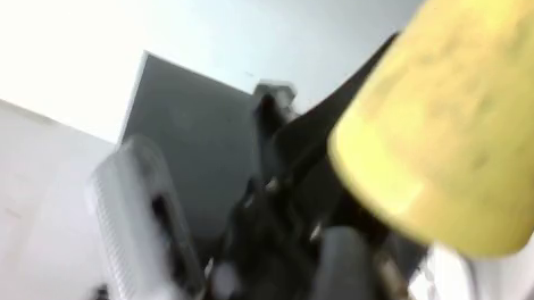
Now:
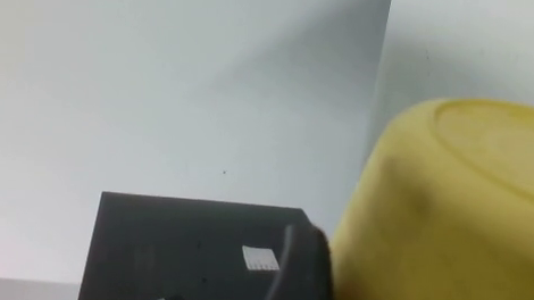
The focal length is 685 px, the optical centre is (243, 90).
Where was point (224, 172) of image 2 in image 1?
[254, 79]
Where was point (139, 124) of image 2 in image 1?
[189, 14]
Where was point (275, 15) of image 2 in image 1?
out of view
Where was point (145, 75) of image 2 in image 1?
out of view
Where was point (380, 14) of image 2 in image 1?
out of view
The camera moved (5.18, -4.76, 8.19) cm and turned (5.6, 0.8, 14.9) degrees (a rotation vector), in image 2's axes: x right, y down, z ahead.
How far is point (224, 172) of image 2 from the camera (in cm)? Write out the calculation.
Same point in image 1: (254, 79)
Lens distortion: small
Corrected for the turn = (254, 79) rotated by (-5.6, -0.8, -14.9) degrees = (250, 144)
Disparity in y = 144 - 172 = -28 px
Pixels from centre = 144 - 90 = 54 px
Depth = (focal length * move down - pixels from centre * move ahead) / disparity = (685 * (-4.76) - 54 * 8.19) / (-28) = (-3260.6 - 442.26) / (-28) = -3702.86 / (-28) = 132.2 cm
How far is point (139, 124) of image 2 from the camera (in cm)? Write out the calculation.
Same point in image 1: (189, 14)
Lens distortion: small
Corrected for the turn = (189, 14) rotated by (-5.6, -0.8, -14.9) degrees = (171, 98)
Disparity in x = 171 - 139 = 32 px
Pixels from centre = 171 - 243 = -72 px
Depth = (focal length * move right - pixels from centre * move ahead) / disparity = (685 * 5.18 - (-72) * 8.19) / 32 = (3548.3 - (-589.68)) / 32 = 4137.98 / 32 = 129.3 cm
